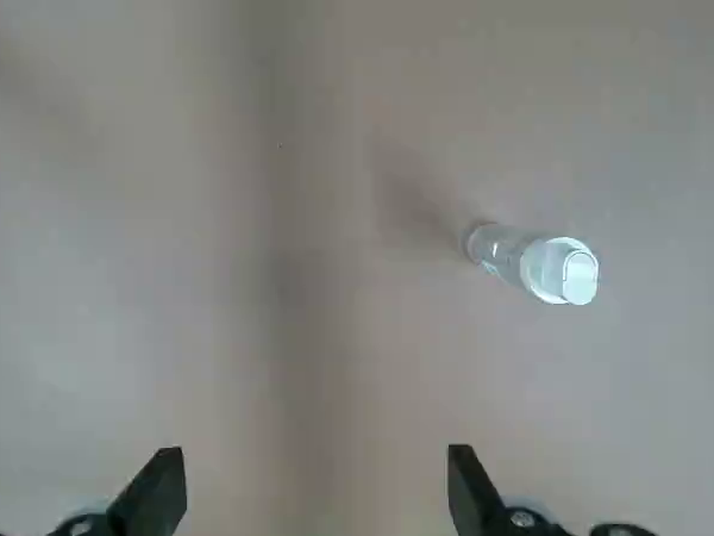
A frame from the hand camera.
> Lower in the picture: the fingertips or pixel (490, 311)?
the fingertips
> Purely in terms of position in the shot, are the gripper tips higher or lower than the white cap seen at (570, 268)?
lower
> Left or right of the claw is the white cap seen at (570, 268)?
right
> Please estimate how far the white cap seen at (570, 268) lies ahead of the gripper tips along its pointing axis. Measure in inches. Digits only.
8.9
